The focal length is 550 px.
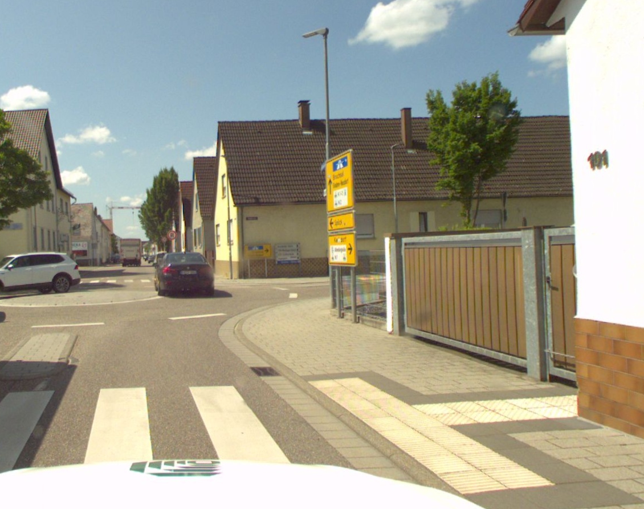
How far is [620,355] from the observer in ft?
16.5

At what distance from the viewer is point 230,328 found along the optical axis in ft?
35.7

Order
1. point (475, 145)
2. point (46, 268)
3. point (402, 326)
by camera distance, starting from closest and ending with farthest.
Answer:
1. point (402, 326)
2. point (46, 268)
3. point (475, 145)

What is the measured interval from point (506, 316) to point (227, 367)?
11.1 feet

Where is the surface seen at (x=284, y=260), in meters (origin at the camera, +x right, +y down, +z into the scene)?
(-2.14, 0.29, 29.04)

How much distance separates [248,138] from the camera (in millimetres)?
31499

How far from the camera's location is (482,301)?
781 centimetres

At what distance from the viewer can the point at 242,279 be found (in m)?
28.1

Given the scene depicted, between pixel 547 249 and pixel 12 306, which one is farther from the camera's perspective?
pixel 12 306

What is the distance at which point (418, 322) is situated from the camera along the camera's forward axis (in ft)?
30.8

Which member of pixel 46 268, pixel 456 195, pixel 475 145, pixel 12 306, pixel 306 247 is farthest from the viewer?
pixel 456 195

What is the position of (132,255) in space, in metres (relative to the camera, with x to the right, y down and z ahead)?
(-23.39, 0.10, 65.15)

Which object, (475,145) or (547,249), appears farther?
(475,145)

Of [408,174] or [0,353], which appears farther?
[408,174]

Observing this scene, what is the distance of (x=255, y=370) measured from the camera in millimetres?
7261

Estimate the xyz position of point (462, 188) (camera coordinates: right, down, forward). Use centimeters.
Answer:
(608, -308, 2861)

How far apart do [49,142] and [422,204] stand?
31586 mm

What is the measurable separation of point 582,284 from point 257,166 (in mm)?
26078

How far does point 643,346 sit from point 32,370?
6.11 m

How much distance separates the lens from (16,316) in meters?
12.5

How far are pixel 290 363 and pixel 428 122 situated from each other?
83.4ft

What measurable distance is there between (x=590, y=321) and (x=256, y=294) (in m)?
13.7

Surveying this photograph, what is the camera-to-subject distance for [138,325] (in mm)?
10950
